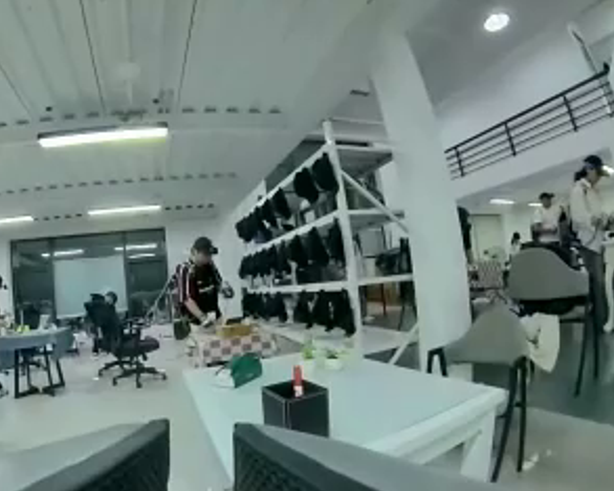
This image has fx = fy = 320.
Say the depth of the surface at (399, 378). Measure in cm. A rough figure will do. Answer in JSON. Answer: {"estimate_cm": 89}
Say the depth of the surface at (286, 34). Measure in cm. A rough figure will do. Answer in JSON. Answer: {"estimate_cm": 219}
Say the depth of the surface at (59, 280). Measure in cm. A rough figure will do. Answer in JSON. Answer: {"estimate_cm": 384}
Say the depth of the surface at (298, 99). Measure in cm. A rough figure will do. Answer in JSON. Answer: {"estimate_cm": 309}
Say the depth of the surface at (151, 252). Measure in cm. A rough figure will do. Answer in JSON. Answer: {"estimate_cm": 451}
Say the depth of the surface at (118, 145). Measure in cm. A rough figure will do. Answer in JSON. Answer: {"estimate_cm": 311}
